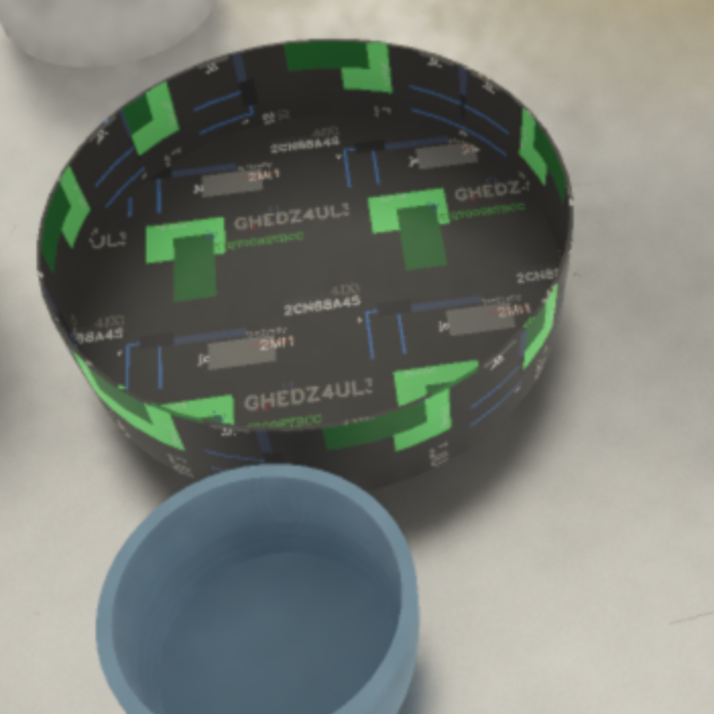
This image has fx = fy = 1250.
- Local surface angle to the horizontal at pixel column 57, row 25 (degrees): 86°
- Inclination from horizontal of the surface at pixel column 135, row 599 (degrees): 87°
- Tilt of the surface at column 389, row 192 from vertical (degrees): 90°
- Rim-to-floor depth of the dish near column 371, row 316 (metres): 0.028 meters
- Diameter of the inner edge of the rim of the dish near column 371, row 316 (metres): 0.139 meters
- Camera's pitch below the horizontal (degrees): 52°
